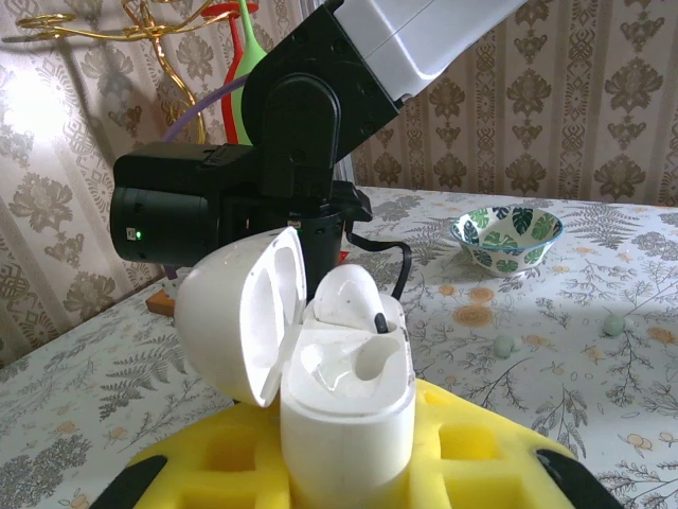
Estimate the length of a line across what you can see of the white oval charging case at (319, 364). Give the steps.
Physical size ~ 4.6 cm
Edges: (227, 245), (405, 476)
Size in the image = sqrt((405 - 227)**2 + (476 - 245)**2) = 292 px
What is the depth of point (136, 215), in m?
0.22
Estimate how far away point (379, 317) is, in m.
0.08
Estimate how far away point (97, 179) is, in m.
0.55
